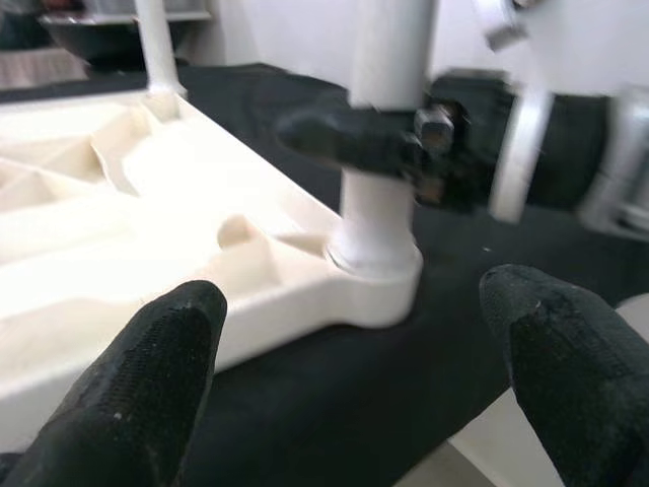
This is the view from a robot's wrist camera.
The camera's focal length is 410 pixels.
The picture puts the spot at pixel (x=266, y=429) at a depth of 20 centimetres.
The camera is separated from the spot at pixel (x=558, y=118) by 16 centimetres.
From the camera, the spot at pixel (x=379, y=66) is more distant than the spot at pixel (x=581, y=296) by 10 centimetres.
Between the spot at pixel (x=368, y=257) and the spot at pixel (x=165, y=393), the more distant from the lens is the spot at pixel (x=368, y=257).
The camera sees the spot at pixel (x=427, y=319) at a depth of 26 centimetres.
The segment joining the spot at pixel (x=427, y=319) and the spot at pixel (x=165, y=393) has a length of 22 centimetres.
